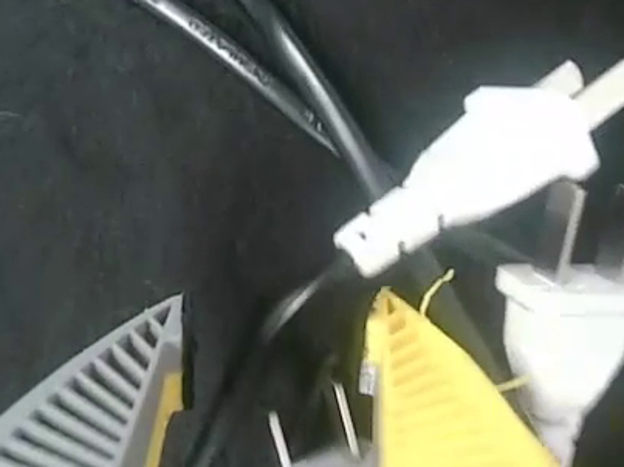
the point at [217, 456] camera distance: 13.2 cm
farther object (the point at [144, 221] | the point at [41, 433]): the point at [144, 221]
range to the point at [192, 65]: 12.6 cm
depth at the point at [290, 194]: 12.6 cm
